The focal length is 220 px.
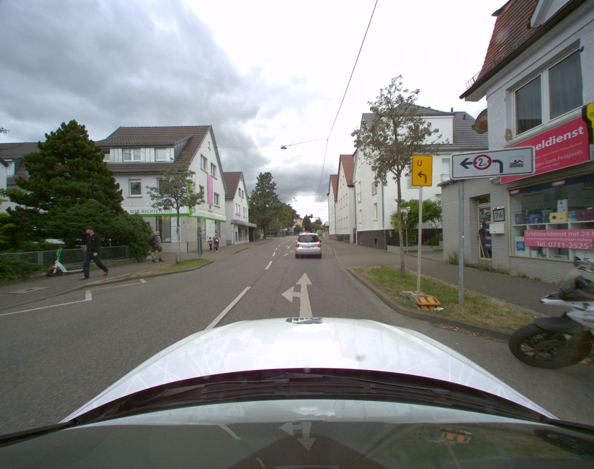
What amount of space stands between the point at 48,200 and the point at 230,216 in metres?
19.9

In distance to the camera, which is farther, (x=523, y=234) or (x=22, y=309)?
(x=523, y=234)

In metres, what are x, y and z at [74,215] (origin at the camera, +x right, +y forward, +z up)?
(-10.48, 10.29, 0.81)

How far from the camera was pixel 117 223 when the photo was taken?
36.9ft

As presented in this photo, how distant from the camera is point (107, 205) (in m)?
13.1

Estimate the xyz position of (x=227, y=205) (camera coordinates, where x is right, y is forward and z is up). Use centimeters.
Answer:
(-1043, 3161, 396)

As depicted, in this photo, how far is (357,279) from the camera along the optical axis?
740 centimetres

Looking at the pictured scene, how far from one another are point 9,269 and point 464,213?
1599 centimetres

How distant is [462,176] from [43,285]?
11907mm

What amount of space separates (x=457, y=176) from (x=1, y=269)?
13.0 m

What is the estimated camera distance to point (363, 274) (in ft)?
25.1

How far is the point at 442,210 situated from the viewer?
9938 millimetres

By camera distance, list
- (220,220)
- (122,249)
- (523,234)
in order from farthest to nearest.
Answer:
(220,220) > (122,249) > (523,234)

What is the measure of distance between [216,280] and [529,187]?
9.73 m

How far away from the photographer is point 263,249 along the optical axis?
72.8ft

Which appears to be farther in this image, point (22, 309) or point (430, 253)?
point (430, 253)

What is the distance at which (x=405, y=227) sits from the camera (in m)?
14.4

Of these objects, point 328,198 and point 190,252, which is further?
point 328,198

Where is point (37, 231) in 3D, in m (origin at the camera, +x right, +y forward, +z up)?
(-13.74, 11.60, 0.10)

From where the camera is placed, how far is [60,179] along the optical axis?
36.8 feet

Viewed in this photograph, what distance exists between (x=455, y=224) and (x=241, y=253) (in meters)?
15.6

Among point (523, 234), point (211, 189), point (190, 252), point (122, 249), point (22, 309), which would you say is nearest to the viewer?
point (22, 309)

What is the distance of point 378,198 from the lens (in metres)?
17.8
